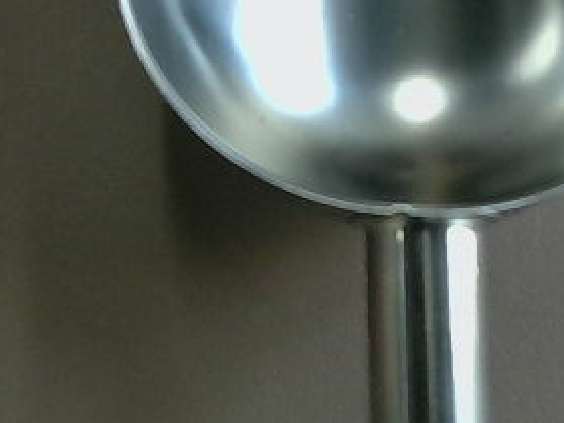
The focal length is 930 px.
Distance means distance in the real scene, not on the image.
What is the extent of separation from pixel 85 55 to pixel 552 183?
9.9cm

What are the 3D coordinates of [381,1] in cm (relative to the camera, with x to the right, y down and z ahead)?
(1.8, -3.7, 16.4)

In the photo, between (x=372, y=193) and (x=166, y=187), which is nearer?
(x=372, y=193)

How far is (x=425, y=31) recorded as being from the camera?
162 millimetres

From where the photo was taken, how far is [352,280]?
185 mm

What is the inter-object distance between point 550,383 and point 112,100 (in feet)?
0.337

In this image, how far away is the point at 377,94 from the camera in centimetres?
15.7

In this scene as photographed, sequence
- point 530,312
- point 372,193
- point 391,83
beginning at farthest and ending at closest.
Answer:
1. point 530,312
2. point 391,83
3. point 372,193

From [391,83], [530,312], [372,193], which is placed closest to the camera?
[372,193]

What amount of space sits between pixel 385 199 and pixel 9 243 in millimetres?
89

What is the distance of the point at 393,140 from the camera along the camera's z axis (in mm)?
152

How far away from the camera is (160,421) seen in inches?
7.36

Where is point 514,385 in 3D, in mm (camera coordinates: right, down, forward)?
(45, 34, 183)

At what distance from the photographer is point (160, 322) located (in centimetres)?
18.7

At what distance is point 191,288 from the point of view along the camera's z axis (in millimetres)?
187

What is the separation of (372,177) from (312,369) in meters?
0.055

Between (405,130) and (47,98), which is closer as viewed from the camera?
(405,130)

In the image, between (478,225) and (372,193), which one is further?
(478,225)

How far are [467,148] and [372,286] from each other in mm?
44

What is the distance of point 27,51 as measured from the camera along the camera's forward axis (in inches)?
7.41

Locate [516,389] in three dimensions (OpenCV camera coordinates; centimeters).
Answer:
(4.6, 3.5, 18.3)

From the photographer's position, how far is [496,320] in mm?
183

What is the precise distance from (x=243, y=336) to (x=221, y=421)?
0.055 feet
